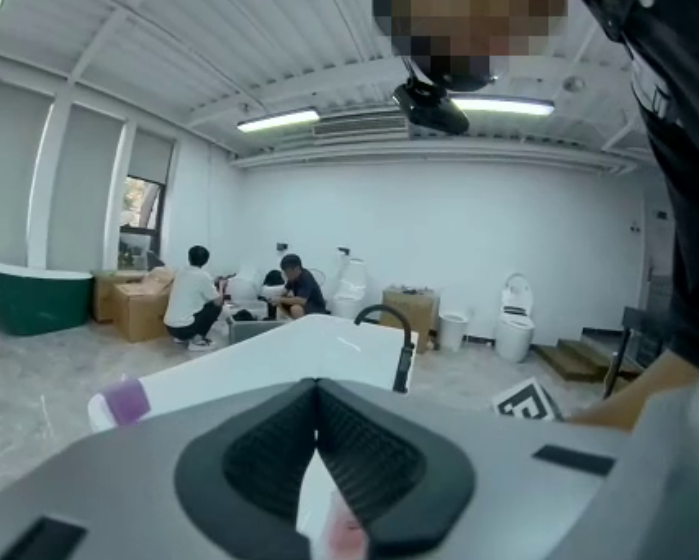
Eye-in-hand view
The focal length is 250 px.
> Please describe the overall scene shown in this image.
The photograph shows a bright room with white walls and a corrugated white ceiling, viewed from behind a gripper with dark, textured jaws. Two people are crouching in the background near cardboard boxes, and several toilets stand along the far wall. A green bathtub is at the left, and part of another person is visible at the upper right.
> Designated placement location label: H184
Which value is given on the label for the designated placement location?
The label gives the placement location as H184.
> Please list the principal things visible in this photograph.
Gripper, people, toilets, cardboard boxes, green bathtub, black faucet, window, ceiling lights
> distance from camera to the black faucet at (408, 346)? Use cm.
Somewhere near 83 centimeters.
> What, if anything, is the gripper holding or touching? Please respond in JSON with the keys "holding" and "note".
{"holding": null, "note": "The jaws appear to meet at their tips, and no object is clearly held between them. A blurred pinkish item is visible beyond the gap near the bottom of the image."}
